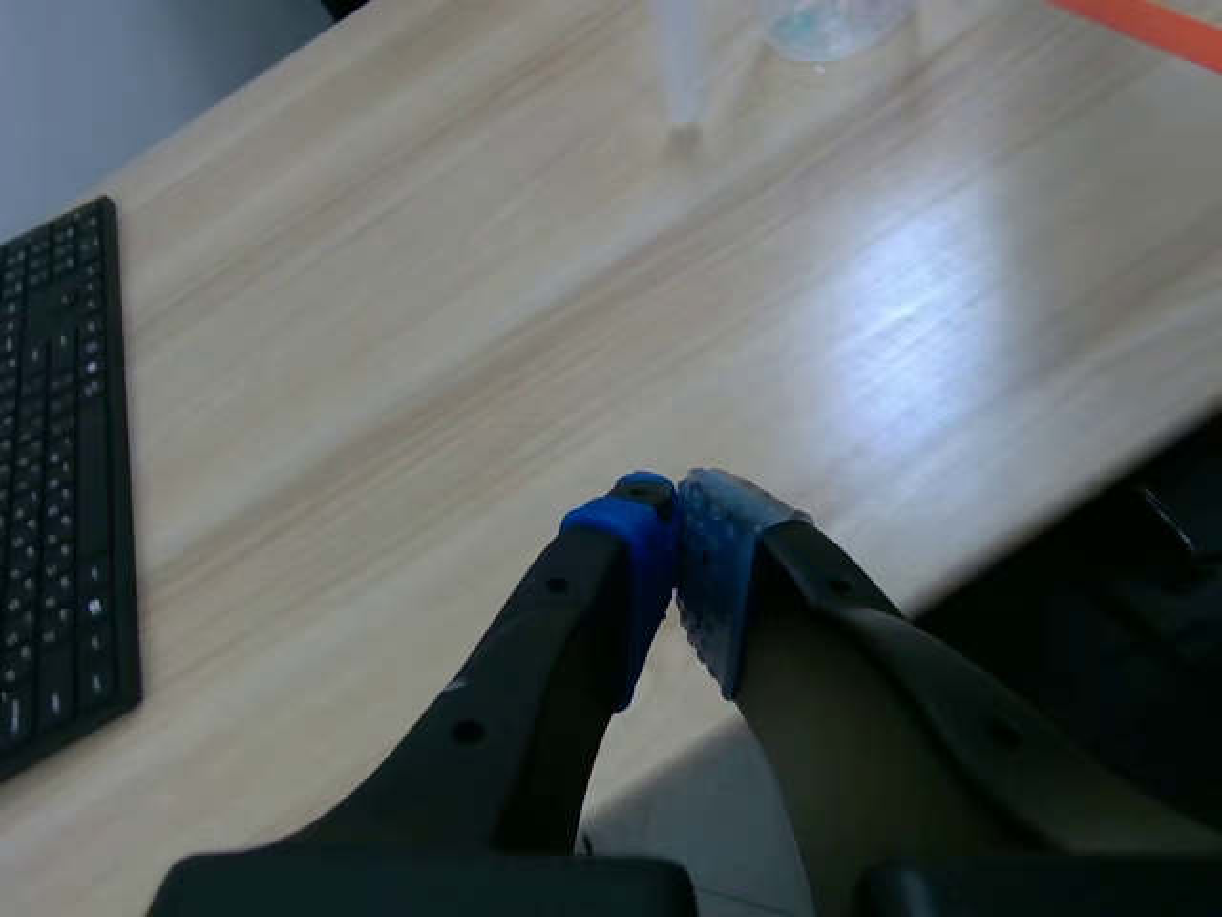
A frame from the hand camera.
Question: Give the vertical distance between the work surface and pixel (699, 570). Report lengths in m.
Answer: 0.138 meters

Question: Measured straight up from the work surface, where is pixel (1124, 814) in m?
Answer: 0.165 meters

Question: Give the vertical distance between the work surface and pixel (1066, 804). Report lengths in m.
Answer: 0.166 meters

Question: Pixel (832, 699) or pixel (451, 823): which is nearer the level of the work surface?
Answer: pixel (832, 699)

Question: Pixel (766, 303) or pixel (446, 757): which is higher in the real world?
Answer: pixel (446, 757)

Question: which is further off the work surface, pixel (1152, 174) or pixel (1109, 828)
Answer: pixel (1109, 828)

